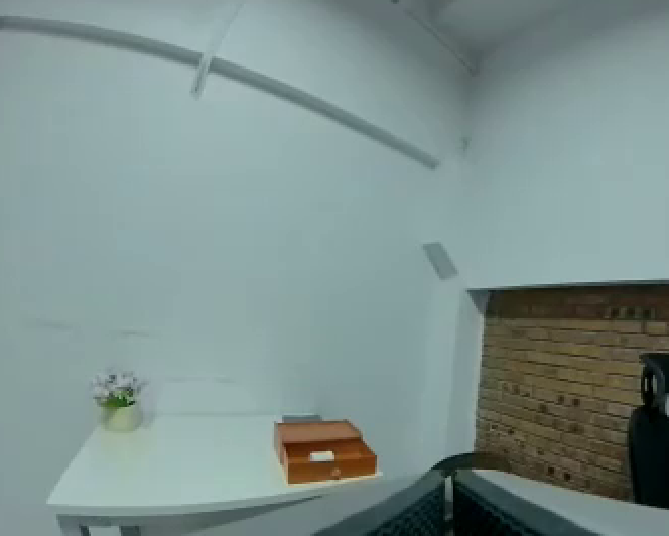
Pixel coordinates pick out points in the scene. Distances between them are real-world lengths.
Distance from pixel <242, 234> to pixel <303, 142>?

1.7 feet

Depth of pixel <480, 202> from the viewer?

5.1 feet

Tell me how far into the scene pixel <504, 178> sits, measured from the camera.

4.7 feet

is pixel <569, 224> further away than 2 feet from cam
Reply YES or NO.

YES

